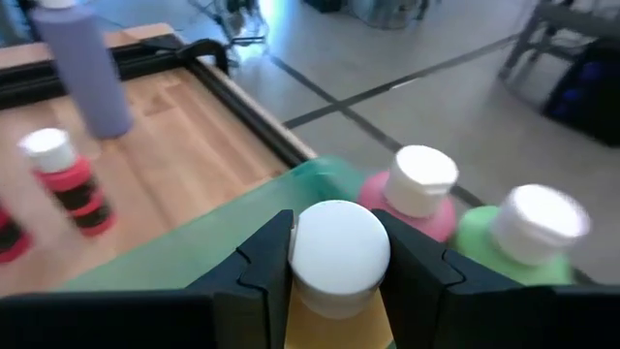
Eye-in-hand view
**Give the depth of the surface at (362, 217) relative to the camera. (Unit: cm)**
Looks like 9 centimetres.

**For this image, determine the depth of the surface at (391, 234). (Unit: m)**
About 0.09 metres.

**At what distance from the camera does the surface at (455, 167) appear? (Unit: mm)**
I'd estimate 1689 millimetres.

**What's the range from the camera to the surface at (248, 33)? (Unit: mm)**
The camera is 2322 millimetres from the surface at (248, 33).

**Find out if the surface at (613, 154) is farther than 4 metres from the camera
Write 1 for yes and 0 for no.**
0

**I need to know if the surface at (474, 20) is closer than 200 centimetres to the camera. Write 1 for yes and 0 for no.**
0

